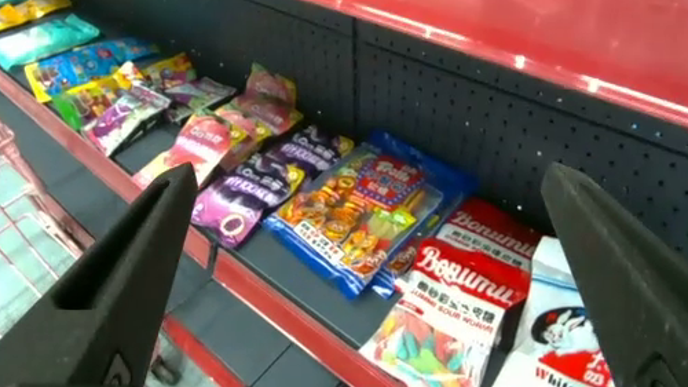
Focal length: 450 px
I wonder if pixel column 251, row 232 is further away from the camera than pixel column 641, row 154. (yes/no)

Yes

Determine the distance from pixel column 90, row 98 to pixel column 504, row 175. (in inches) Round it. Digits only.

29

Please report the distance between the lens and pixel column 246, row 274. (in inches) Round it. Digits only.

22

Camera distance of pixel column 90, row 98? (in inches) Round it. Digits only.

32

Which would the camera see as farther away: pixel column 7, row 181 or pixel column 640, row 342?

pixel column 7, row 181

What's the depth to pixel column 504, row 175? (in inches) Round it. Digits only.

24

